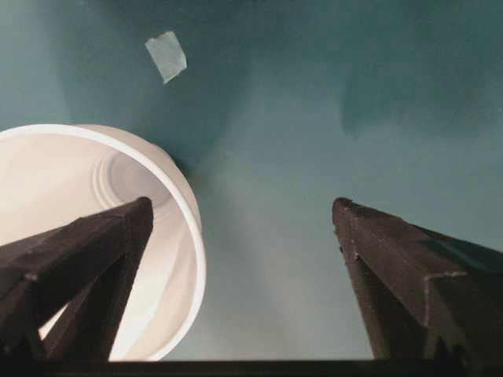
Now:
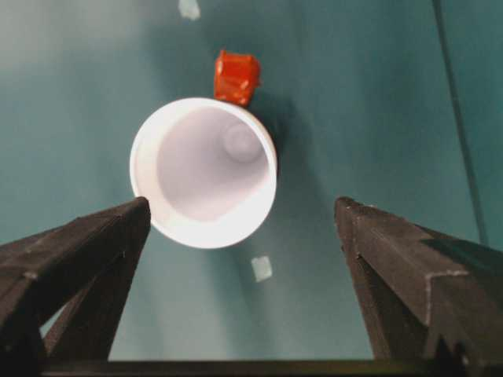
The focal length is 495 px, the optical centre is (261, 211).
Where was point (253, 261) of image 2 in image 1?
[153, 38]
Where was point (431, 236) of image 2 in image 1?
on the gripper
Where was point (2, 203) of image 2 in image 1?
out of view
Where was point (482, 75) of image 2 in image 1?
out of view
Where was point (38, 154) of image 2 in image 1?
out of view
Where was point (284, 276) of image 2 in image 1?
[214, 57]
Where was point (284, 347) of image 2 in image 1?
[246, 191]
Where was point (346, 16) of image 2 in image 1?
out of view
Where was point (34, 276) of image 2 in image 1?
on the gripper
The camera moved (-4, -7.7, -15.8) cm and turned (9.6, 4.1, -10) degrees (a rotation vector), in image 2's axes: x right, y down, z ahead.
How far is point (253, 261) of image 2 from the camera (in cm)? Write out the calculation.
Match in image 1: (153, 38)
Lens distortion: small
Without the rotation = (153, 38) rotated by (-9.6, -4.1, 10) degrees = (145, 106)
Parallax in y = 106 - 261 = -155 px
Pixels from centre = 106 - 211 = -105 px
Depth = (focal length · move down - pixels from centre · move ahead) / parallax = (495 · (-7.7) - (-105) · (-15.8)) / (-155) = (-3811.5 - 1659) / (-155) = -5470.5 / (-155) = 35.3 cm
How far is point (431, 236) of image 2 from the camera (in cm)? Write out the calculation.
Match in image 1: it moves with the camera, so can't triangulate
Depth ≈ 8.6 cm
